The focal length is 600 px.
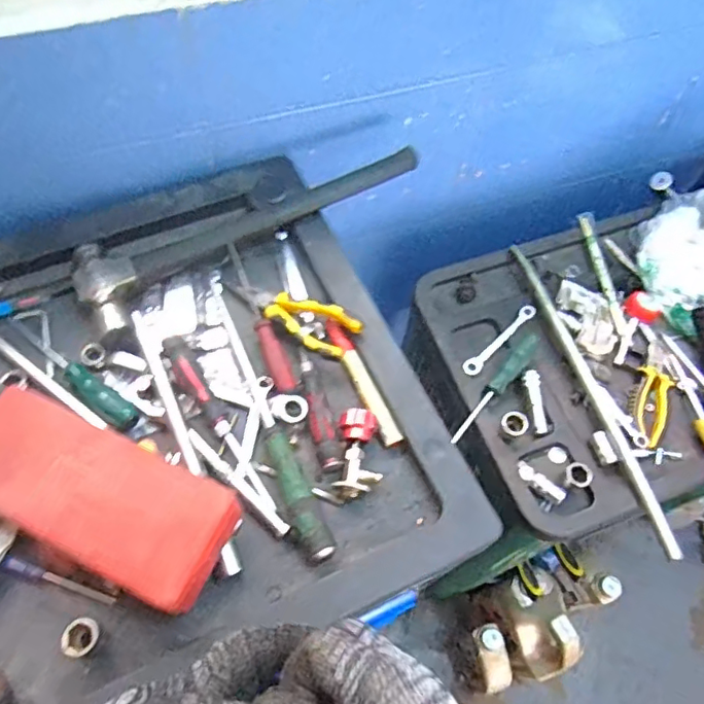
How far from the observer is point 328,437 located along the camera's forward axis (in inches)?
21.02

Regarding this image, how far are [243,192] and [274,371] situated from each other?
219mm

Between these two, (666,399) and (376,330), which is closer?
(376,330)

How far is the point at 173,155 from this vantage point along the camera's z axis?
2.066ft

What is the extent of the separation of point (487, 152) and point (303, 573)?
0.618 m

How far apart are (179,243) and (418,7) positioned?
0.338 metres

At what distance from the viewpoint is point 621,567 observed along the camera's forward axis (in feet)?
4.750

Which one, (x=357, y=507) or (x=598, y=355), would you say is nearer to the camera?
(x=357, y=507)

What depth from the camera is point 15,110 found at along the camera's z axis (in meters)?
0.546

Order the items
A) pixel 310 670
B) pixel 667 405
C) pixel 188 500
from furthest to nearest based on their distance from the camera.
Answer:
pixel 667 405
pixel 188 500
pixel 310 670

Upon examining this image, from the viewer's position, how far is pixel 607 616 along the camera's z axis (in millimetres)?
1428

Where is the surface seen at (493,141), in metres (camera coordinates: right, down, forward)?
(0.194, -0.288, 0.824)

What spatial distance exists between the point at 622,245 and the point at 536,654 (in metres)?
0.840

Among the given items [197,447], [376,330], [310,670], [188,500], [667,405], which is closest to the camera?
[310,670]

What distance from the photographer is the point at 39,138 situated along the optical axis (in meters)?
0.573

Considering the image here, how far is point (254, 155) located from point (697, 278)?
621mm

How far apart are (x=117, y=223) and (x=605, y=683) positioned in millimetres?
1420

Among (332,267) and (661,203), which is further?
(661,203)

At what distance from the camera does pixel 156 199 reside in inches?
25.43

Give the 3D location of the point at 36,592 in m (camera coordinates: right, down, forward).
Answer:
(-0.254, 0.194, 0.485)

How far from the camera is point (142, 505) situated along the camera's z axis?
453 millimetres

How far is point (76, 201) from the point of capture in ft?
2.047

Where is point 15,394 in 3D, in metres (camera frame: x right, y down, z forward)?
(-0.279, 0.035, 0.500)
